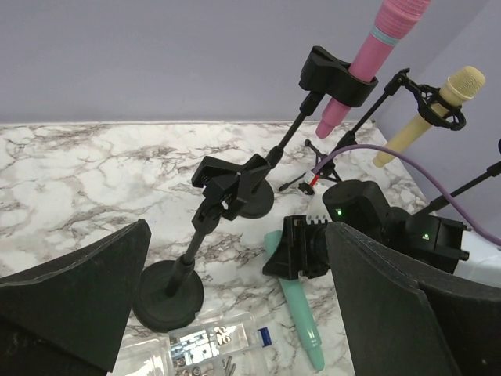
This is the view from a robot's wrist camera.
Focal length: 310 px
From the camera's view, the teal microphone located at (307, 329) is on which side of the pink microphone located at (397, 17): left or right?
Left.
If we cropped this photo down to only its left half, would the pink microphone located at (397, 17) still be in it?
No.
Relative to the teal microphone located at (307, 329), does the pink microphone located at (397, 17) belong to the background or the foreground of the shot?
The foreground.
Suppose a check flags an error unless the teal microphone located at (307, 329) sits left of the gripper from the camera's view. Would the check pass?
No.
